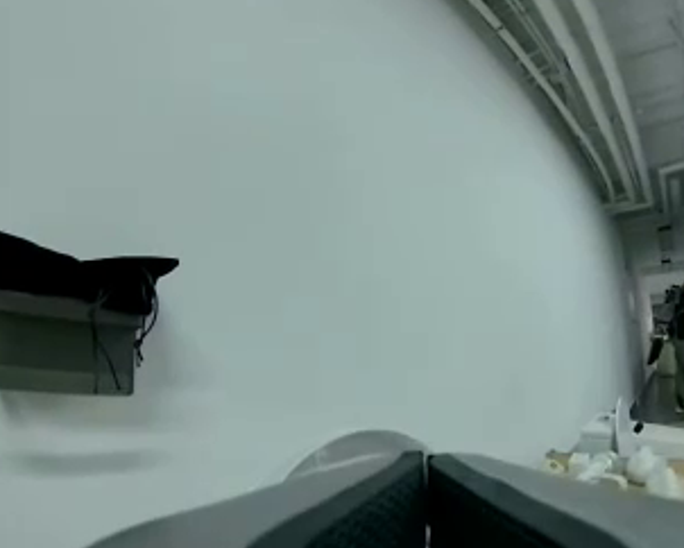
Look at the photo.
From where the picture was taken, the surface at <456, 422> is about 29 in away.
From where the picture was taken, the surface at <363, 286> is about 26 in away.
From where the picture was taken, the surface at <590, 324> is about 66 in away.
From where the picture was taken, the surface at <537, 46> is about 61 in away.
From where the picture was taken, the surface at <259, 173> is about 22 in away.
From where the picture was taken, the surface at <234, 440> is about 18 in away.
